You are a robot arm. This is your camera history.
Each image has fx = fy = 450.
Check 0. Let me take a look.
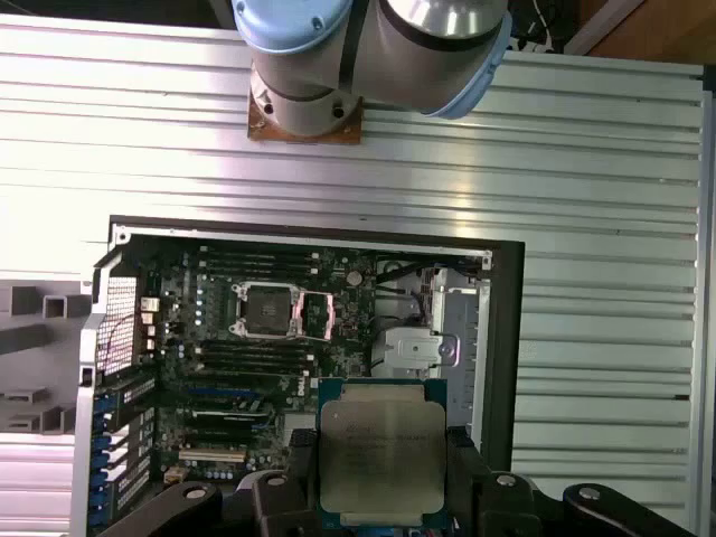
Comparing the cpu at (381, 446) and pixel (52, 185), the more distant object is pixel (52, 185).
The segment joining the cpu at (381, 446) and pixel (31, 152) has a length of 46.3 centimeters.
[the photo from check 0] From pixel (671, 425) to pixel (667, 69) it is 37.0 centimeters.
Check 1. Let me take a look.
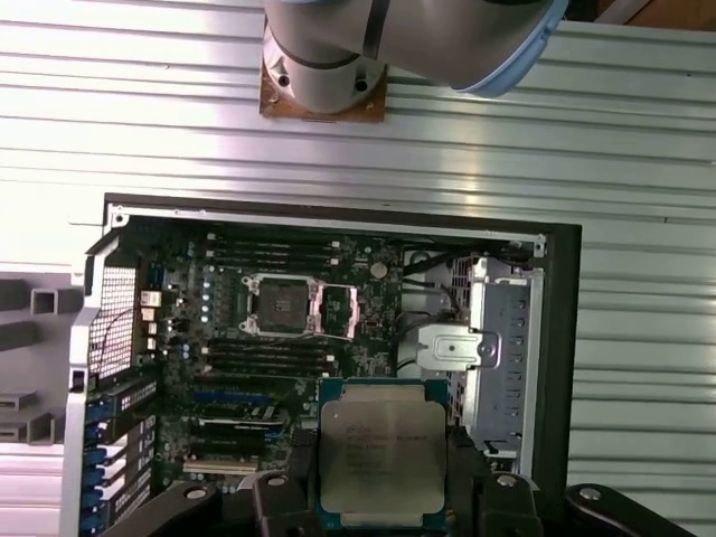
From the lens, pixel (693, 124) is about 59.2 centimeters away.
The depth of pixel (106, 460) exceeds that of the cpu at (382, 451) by 27.5 centimeters.
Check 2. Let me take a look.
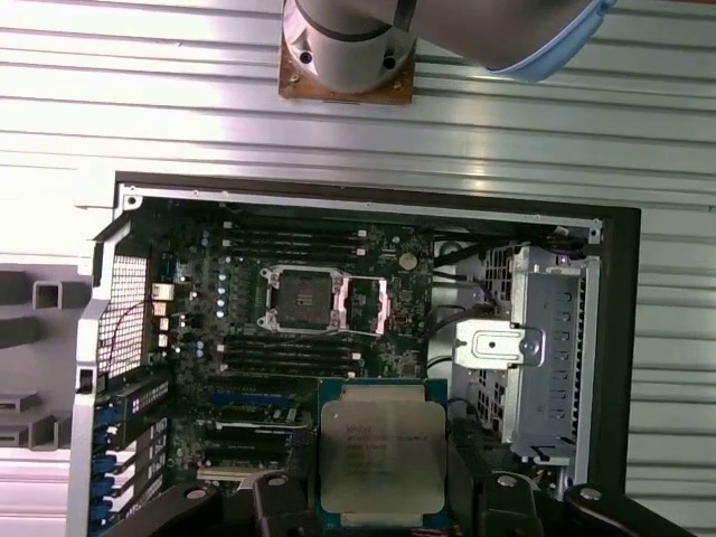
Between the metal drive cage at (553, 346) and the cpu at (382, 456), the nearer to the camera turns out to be the cpu.
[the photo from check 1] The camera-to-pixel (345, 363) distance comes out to 54.5 centimeters.
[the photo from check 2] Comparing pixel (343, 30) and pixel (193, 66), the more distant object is pixel (193, 66).
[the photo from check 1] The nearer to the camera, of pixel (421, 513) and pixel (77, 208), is pixel (421, 513).
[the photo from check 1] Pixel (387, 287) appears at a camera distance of 54.9 centimeters.
